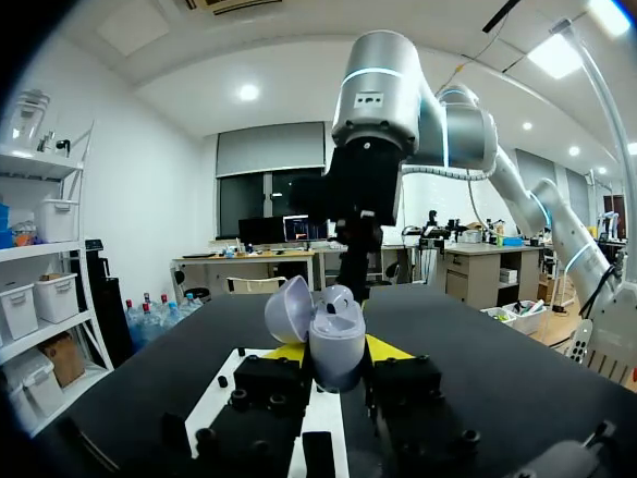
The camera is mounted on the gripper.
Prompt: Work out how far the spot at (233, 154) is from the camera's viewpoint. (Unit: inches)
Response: 122.3 inches

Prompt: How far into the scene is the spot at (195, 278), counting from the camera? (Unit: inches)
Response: 108.1 inches

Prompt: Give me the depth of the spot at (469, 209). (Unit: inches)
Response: 108.2 inches

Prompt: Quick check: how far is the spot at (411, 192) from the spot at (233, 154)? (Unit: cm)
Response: 259.9 centimetres

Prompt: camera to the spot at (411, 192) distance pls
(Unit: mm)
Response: 2855 millimetres

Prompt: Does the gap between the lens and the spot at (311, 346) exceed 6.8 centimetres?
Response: Yes

